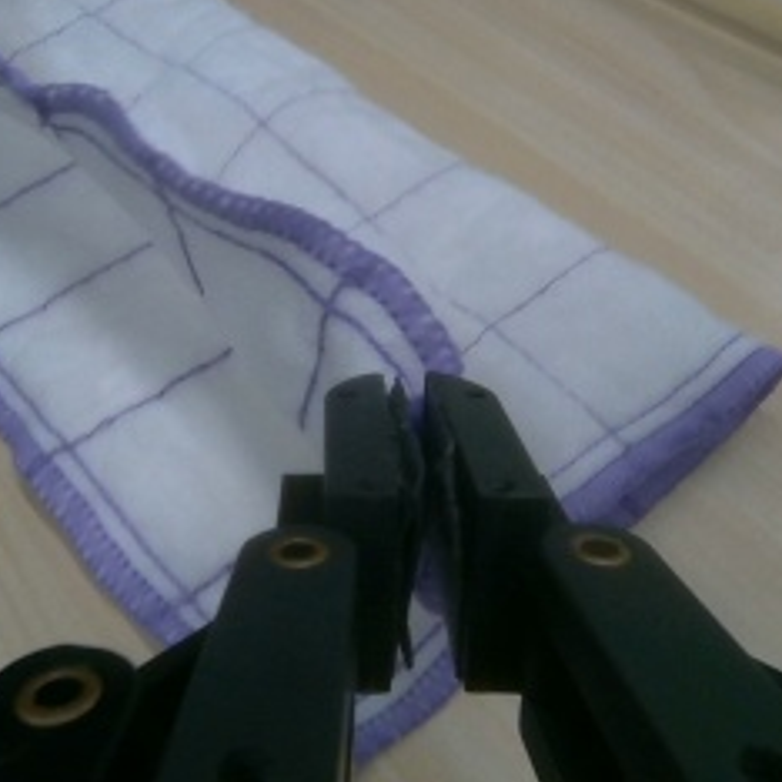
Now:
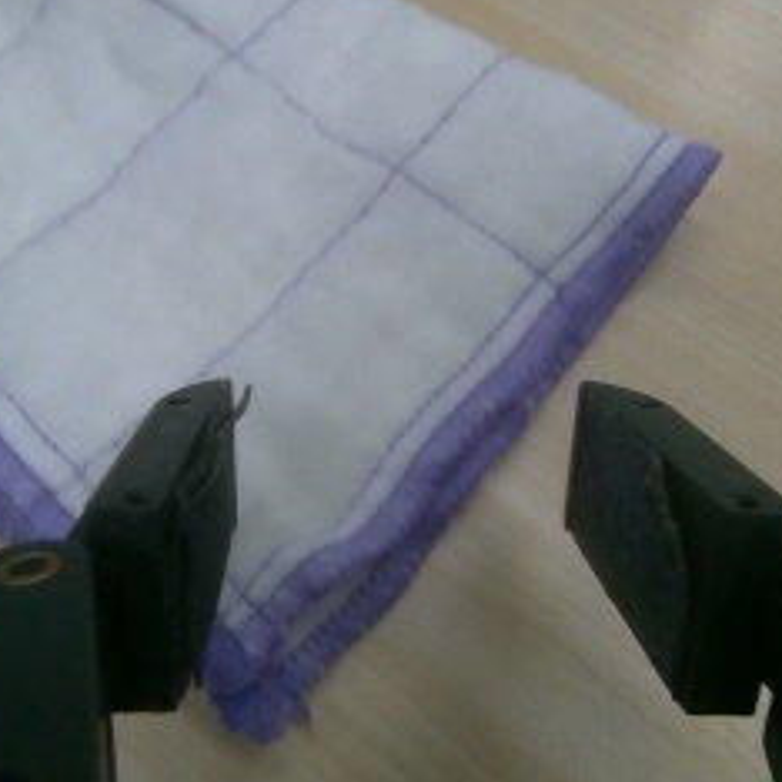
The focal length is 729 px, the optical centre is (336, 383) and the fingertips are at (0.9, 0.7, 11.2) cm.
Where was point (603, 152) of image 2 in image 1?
[680, 339]
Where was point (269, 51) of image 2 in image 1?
[399, 220]
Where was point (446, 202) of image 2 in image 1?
[530, 357]
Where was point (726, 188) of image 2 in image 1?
out of view
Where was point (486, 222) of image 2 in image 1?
[565, 379]
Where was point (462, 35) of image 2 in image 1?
[567, 226]
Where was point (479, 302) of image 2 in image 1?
[550, 442]
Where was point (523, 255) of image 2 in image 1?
[595, 412]
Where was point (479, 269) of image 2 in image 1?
[554, 415]
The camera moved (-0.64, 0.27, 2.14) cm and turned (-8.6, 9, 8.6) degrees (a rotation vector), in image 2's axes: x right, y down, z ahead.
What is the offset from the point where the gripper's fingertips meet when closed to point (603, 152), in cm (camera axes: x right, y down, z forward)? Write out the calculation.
In image 1: (680, 339)
Lens distortion: small
Without the rotation = (680, 339) rotated by (8.6, -9, -8.6) degrees = (538, 192)
Disparity in x = 538 − 603 = -65 px
Pixels from centre = 538 − 336 = 202 px
Depth = (focal length × move right − pixels from centre × move ahead) ÷ disparity = (729 × (-0.64) − 202 × 2.14) ÷ (-65) = (-466.56 − 432.28) ÷ (-65) = -898.84 ÷ (-65) = 13.8 cm
Right of the camera = (x − centre x) × depth ÷ focal length = (603 − 336) × 13.8 ÷ 729 = 5.1 cm
Down from the camera = (y − centre y) × depth ÷ focal length = (152 − 383) × 13.8 ÷ 729 = -4.4 cm
Offset = (right, down, depth) − fingertips = (5.1, -4.4, 13.8) − (0.9, 0.7, 11.2) = (4.2, -5.1, 2.6) cm
Is that point where the fingertips would close? no
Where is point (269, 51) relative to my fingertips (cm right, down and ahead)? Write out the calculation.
In image 1: (399, 220)
Lens distortion: small
Without the rotation = (399, 220) rotated by (8.6, -9, -8.6) degrees = (250, 101)
Disparity in y = 101 − 51 = 50 px
Pixels from centre = 101 − 383 = -282 px
Depth = (focal length × move down − pixels from centre × move ahead) ÷ disparity = (729 × 0.27 − (-282) × 2.14) ÷ 50 = (196.83 − (-603.48)) ÷ 50 = 800.31 ÷ 50 = 16.0 cm
Right of the camera = (x − centre x) × depth ÷ focal length = (269 − 336) × 16.0 ÷ 729 = -1.5 cm
Down from the camera = (y − centre y) × depth ÷ focal length = (51 − 383) × 16.0 ÷ 729 = -7.3 cm
Offset = (right, down, depth) − fingertips = (-1.5, -7.3, 16.0) − (0.9, 0.7, 11.2) = (-2.4, -8.0, 4.8) cm
Is that point where the fingertips would close? no
